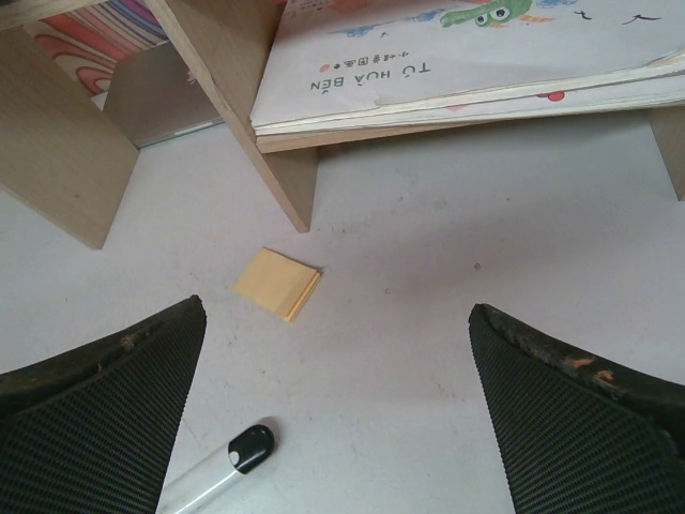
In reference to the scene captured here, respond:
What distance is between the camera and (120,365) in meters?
0.093

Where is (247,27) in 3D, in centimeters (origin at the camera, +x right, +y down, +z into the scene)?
(-6.9, -17.3, 31.1)

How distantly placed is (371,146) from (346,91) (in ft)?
0.523

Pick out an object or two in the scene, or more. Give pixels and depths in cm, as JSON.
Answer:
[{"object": "bench", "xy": [428, 278], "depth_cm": 35.8}, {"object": "picture book", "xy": [450, 54], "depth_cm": 27.8}, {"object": "marker pen", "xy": [214, 472], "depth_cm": 31.3}, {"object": "bookshelf", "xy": [64, 118], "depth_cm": 44.2}]

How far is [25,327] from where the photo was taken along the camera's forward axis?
1.495 feet

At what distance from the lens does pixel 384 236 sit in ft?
1.279

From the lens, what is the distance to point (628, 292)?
311mm

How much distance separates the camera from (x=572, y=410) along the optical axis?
8.5cm

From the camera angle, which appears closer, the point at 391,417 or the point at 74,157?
the point at 391,417

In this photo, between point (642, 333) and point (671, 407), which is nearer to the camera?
point (671, 407)

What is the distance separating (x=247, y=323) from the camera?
38.4cm

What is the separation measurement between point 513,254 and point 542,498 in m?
0.275

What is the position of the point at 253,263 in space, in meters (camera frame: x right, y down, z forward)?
(-0.086, 0.002, 0.412)

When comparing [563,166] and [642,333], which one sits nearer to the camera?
[642,333]

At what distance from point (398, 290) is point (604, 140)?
0.229 m

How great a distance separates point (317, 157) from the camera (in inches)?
17.83

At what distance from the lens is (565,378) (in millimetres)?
88

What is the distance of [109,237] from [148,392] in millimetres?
444
